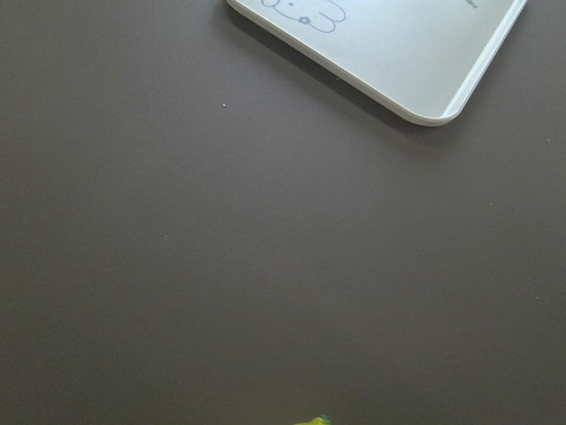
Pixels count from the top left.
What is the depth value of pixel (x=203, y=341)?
Around 0.212 m.
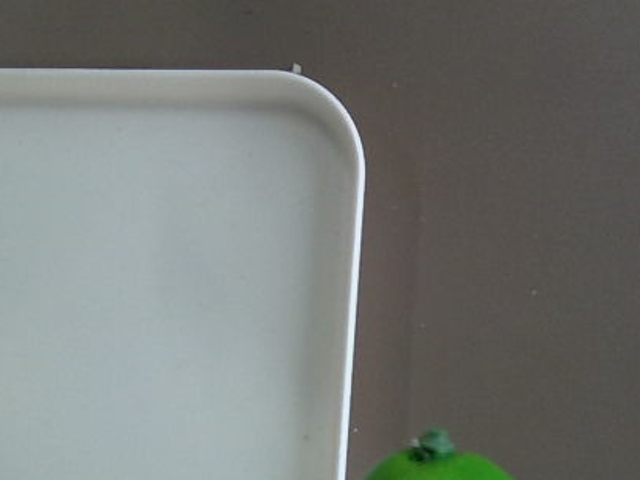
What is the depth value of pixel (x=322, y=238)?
Around 0.250 m.
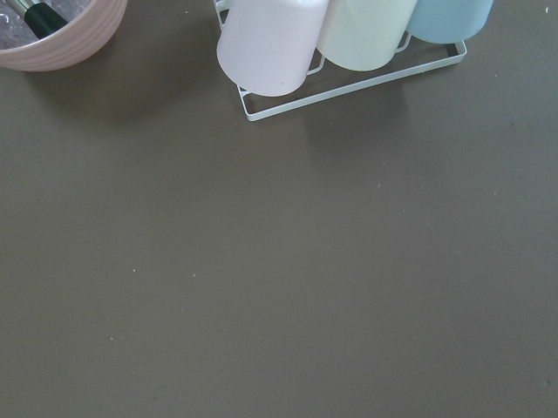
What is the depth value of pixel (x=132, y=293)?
Around 0.385 m.
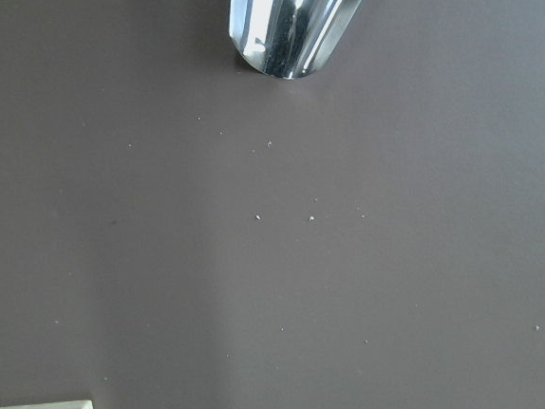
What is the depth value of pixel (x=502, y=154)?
Around 0.322 m.
